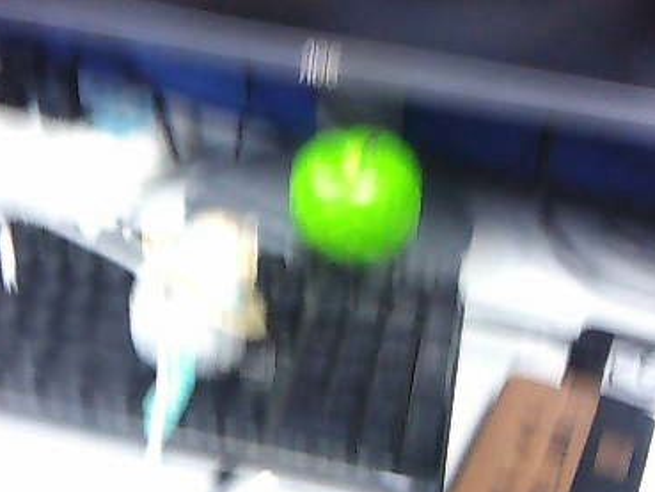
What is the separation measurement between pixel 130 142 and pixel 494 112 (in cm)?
27.0

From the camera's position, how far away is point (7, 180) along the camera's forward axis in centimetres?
59.0

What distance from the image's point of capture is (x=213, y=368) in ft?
1.27

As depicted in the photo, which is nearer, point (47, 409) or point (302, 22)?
point (47, 409)

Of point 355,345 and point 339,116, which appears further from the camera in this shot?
point 339,116

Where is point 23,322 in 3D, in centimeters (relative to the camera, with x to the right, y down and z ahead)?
(-15.5, 3.9, 41.2)

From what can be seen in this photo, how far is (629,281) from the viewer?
0.53 metres

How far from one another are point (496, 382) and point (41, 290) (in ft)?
0.81

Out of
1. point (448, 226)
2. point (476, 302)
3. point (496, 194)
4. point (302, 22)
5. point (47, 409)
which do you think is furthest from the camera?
point (496, 194)

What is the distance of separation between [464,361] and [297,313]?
10.0cm

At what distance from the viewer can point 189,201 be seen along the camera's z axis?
22.06 inches

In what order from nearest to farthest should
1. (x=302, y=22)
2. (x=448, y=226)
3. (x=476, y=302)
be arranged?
1. (x=302, y=22)
2. (x=476, y=302)
3. (x=448, y=226)

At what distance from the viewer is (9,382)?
15.25 inches

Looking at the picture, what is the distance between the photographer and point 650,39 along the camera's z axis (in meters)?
0.39

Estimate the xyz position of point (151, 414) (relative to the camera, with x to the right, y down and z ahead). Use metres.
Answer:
(-0.080, 0.077, 0.371)

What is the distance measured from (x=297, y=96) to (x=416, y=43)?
0.749ft

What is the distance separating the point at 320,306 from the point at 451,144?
9.85 inches

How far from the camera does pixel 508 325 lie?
0.48 meters

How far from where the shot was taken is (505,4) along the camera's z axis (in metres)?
0.40

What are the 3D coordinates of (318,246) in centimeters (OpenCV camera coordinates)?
(-0.5, 0.0, 47.4)

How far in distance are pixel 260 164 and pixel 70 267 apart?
198 millimetres

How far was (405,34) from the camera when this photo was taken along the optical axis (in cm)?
42.8

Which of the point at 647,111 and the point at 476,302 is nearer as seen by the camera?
the point at 647,111
